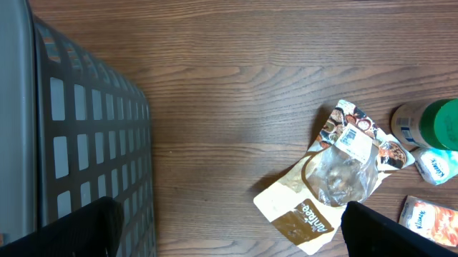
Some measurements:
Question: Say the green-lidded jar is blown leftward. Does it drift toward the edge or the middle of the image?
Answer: the middle

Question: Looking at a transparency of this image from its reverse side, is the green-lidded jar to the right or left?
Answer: left

